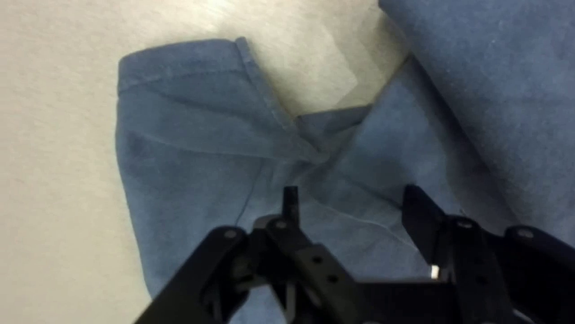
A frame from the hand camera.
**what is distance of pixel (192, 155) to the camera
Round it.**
Around 0.18 m.

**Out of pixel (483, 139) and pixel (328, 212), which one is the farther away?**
Pixel (328, 212).

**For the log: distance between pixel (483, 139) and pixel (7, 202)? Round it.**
Around 0.28 m.

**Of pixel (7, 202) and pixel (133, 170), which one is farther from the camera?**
Pixel (7, 202).

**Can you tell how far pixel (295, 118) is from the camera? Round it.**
Around 0.18 m.

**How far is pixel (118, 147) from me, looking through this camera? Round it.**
Around 0.17 m.

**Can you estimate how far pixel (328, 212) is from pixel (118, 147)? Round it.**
Around 0.12 m.

